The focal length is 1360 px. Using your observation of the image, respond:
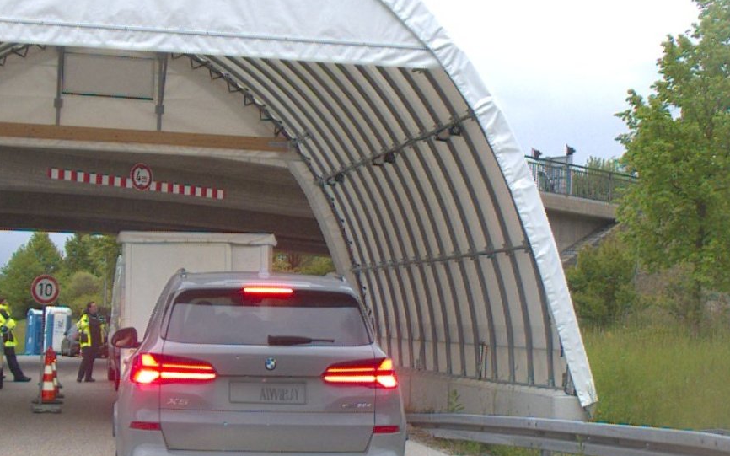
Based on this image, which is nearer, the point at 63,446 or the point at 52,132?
the point at 63,446

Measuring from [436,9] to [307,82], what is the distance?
6.29m

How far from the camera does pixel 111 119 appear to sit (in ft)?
84.7

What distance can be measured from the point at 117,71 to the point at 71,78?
870 millimetres

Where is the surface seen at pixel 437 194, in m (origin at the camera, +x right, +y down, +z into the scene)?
(1.09, -0.48, 20.69)

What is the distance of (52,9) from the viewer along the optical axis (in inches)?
619

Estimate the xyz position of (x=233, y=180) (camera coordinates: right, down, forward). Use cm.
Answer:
(-401, -137, 4141)

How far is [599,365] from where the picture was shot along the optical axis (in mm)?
19052

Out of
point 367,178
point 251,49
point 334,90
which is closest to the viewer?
point 251,49

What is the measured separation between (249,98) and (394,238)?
14.7 feet

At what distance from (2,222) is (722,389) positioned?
35920 millimetres

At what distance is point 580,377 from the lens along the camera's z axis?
17077 mm

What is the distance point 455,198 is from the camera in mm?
20108

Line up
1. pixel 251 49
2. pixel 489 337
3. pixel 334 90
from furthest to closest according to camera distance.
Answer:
pixel 334 90, pixel 489 337, pixel 251 49

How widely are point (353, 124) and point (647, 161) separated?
22.4 ft

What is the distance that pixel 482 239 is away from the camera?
19.6 metres

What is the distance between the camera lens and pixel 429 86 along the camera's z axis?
18.8 m

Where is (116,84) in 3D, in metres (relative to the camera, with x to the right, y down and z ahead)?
(-4.71, -2.59, 25.83)

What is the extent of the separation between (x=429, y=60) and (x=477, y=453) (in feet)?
15.4

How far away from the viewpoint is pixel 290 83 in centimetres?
2389

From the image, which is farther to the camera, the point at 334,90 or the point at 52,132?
the point at 52,132

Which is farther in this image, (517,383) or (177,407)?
(517,383)

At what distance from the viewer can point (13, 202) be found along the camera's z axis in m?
42.1
